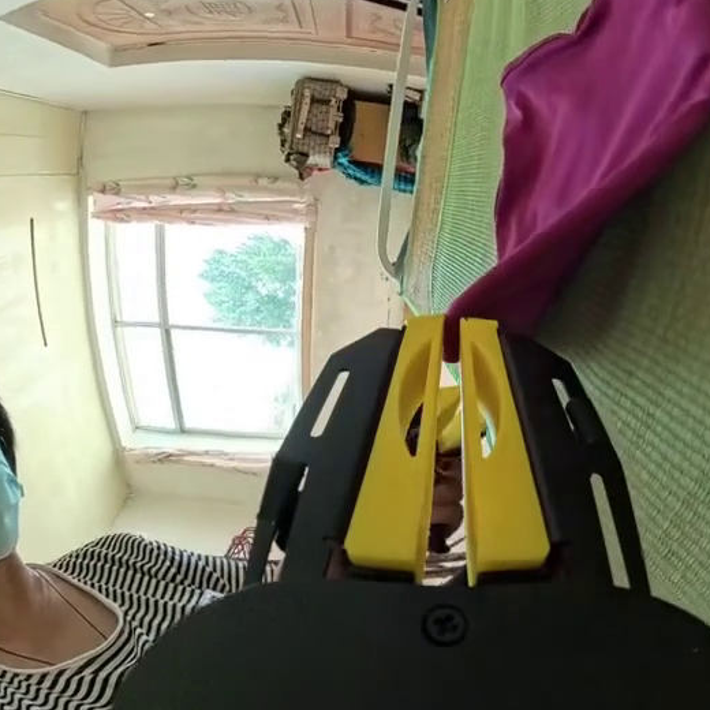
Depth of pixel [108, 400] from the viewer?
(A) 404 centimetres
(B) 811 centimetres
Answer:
A
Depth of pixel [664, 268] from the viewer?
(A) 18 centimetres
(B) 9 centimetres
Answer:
A
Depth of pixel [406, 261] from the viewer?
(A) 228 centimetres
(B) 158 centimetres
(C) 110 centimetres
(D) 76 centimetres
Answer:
C
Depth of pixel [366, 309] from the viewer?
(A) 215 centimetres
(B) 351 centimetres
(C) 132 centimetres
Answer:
B
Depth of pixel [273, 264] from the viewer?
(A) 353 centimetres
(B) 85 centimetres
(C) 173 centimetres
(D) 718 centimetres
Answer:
A
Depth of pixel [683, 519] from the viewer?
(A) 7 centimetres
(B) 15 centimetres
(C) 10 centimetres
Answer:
B
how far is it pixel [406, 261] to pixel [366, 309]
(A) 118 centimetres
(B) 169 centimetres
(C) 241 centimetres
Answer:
C
